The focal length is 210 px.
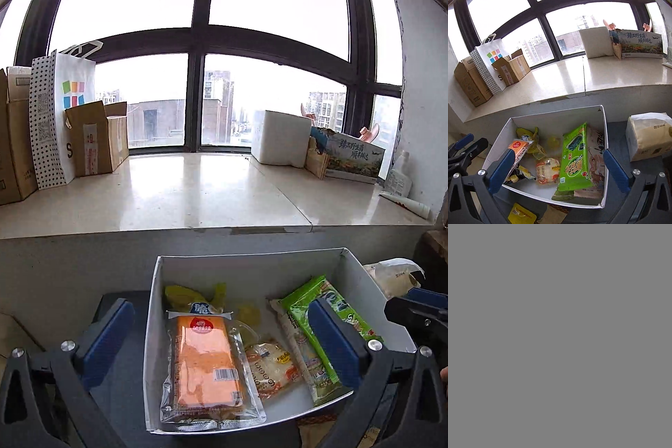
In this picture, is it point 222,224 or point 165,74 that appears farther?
point 165,74

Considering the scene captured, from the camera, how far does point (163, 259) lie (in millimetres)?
259

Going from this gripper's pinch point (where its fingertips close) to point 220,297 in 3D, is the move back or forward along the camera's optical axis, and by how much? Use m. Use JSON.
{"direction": "forward", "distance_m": 0.155}

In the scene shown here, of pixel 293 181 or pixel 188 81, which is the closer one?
pixel 293 181

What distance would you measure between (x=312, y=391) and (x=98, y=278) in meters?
0.373

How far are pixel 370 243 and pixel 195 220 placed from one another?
37.5cm

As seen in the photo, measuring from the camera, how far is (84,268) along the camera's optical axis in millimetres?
298

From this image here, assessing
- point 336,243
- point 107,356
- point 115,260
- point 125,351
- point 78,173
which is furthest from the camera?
point 78,173

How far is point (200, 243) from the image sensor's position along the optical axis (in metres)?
0.314

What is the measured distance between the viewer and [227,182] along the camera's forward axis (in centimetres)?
48.0

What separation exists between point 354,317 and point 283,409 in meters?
0.150

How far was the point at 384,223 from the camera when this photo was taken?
37.9 cm

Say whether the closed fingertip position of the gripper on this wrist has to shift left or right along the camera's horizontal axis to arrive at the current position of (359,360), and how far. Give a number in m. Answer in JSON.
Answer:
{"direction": "right", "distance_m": 0.051}

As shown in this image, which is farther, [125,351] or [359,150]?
[359,150]

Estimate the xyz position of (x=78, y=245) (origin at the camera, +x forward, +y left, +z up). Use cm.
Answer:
(27.7, 23.0, -2.9)

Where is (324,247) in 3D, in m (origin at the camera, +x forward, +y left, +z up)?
(0.364, -0.189, -0.042)

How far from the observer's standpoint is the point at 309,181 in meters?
0.565

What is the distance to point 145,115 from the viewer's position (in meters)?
0.693

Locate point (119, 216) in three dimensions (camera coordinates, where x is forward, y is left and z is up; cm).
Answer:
(32.2, 17.3, 1.5)

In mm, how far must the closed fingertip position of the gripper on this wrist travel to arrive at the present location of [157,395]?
118

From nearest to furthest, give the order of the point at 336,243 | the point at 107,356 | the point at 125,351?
the point at 107,356 < the point at 125,351 < the point at 336,243

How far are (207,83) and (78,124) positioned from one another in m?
0.481

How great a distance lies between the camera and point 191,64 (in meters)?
0.604

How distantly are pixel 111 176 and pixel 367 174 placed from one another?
84.9 centimetres

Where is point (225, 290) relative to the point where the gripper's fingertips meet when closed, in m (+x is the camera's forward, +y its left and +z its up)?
(0.162, -0.003, -0.051)

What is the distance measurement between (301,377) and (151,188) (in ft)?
1.427

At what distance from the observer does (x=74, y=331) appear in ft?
1.243
